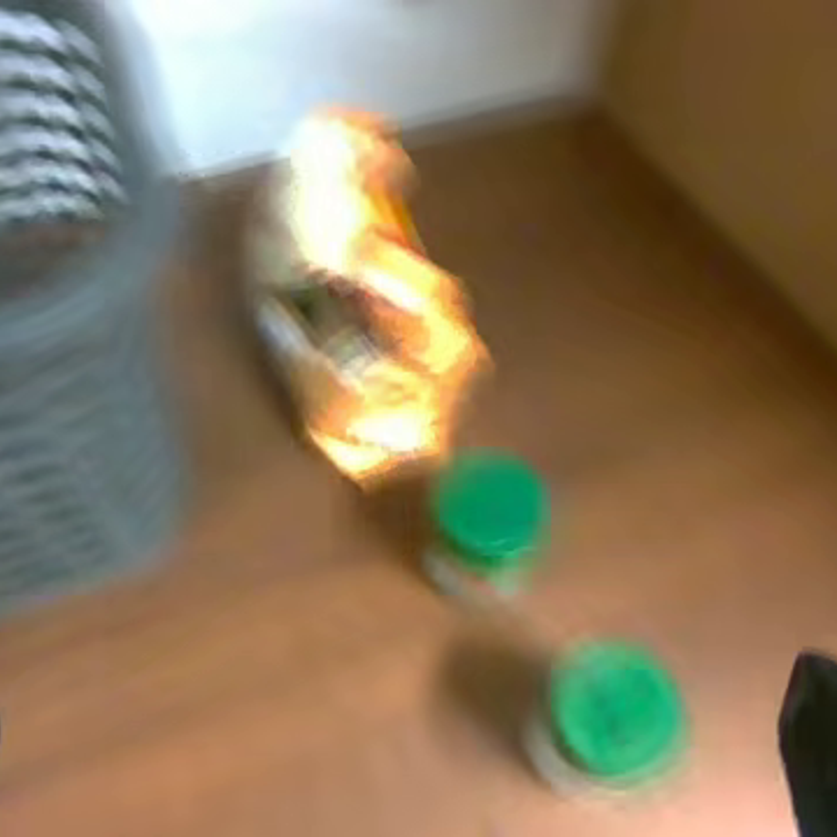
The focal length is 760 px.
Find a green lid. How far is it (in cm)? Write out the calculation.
Location: (617, 710)
Opposite edges: (617, 642), (617, 782)
Size in the image = 782 − 642 = 140 px
Actual size ≈ 6.6 cm
Distance from the camera = focal length × actual size ÷ size in the image = 760 × 6.6 ÷ 140 = 35.8 cm
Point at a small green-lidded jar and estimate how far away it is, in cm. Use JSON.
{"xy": [487, 487], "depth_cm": 43.8}
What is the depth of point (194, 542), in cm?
50.2
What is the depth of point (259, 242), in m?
0.67
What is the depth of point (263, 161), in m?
0.73
